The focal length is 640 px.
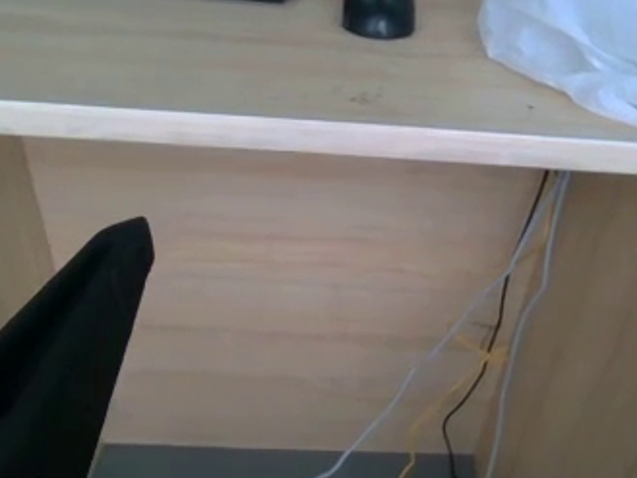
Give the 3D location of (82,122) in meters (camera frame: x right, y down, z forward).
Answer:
(-0.123, -0.060, 0.333)

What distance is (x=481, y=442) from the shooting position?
110.9 cm

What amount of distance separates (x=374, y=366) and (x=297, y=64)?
0.741 meters

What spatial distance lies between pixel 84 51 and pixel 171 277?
597 mm

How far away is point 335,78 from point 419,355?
2.377 ft

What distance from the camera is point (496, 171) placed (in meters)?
0.818

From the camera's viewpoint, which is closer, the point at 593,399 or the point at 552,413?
the point at 593,399

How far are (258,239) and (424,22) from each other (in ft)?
1.631

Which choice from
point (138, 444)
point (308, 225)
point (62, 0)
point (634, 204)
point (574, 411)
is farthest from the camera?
point (138, 444)

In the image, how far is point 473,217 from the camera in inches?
33.90

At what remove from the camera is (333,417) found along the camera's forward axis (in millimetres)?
1130

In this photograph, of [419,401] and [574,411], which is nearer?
[574,411]

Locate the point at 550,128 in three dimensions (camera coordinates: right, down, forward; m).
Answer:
(0.124, -0.059, 0.334)

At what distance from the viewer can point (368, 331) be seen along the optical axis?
0.997 metres

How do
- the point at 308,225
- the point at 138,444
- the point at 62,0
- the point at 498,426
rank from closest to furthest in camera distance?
1. the point at 62,0
2. the point at 308,225
3. the point at 498,426
4. the point at 138,444

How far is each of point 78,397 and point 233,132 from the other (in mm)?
251

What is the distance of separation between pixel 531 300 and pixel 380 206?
268 millimetres

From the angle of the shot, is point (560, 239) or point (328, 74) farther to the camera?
point (560, 239)

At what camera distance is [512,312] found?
933 millimetres

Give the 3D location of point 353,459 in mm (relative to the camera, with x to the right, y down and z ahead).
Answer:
(60, 408, 1148)

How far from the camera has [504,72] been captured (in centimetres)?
39.1

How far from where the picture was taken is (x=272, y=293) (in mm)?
960

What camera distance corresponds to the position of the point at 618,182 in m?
0.690
